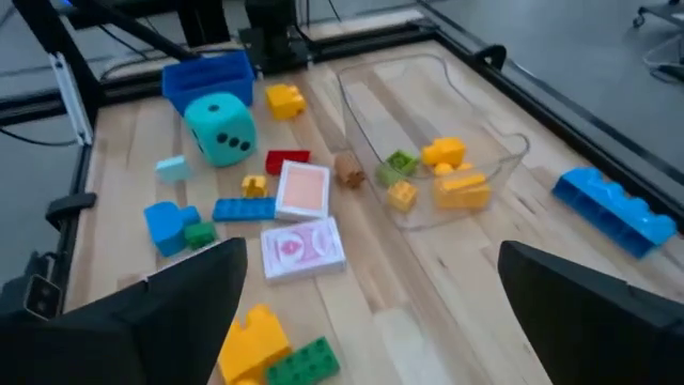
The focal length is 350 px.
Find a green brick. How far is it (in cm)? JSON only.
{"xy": [200, 233], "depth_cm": 41.2}
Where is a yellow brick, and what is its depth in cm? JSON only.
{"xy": [402, 193], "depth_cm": 40.8}
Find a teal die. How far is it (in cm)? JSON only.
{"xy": [217, 117], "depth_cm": 49.0}
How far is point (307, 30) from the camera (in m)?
0.851
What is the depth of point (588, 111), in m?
2.162
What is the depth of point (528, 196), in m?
0.483
